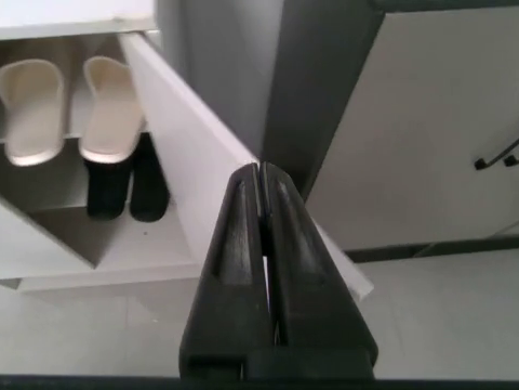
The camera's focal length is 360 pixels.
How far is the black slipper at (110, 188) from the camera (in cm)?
72.0
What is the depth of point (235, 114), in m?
0.907
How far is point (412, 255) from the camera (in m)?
1.072
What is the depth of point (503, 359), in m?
0.987
